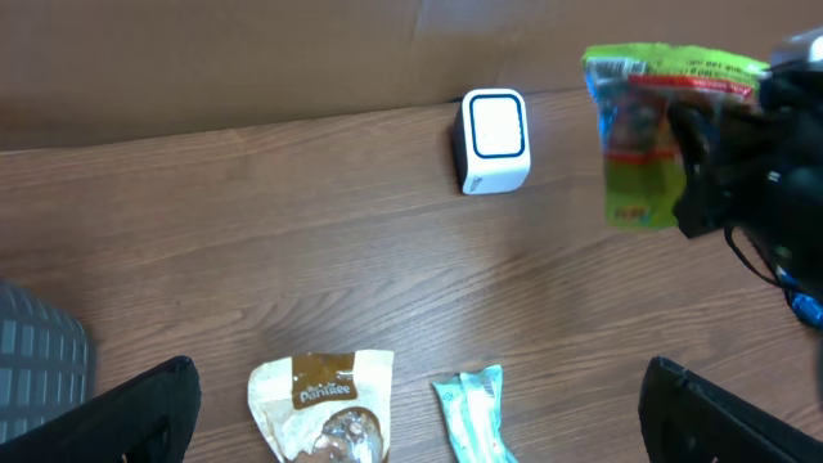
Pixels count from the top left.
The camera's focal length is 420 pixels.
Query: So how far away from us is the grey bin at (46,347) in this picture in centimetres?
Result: 35.9 cm
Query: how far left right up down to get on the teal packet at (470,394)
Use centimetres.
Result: Right: 6.4 cm, down: 31.1 cm
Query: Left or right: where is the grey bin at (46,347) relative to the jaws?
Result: Left
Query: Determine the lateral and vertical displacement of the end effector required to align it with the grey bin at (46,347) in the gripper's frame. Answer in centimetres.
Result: Left: 32.0 cm, down: 17.6 cm
